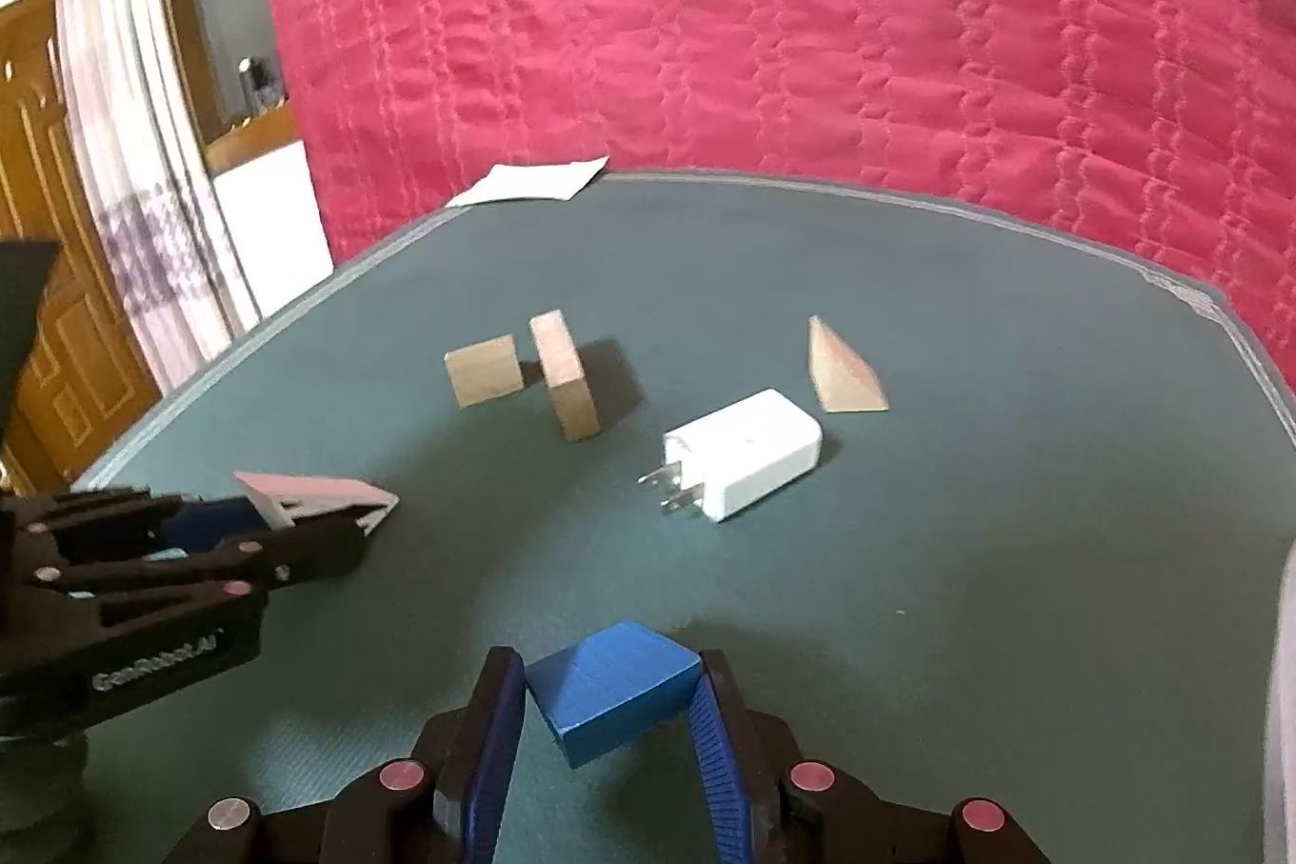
distance camera the blue block at (608,689)
Tell me briefly. -> Its depth is about 10.5cm.
Set the gripper width for the blue block at (608,689): how wide is it? Tell me briefly. -> That'd be about 3.0cm.
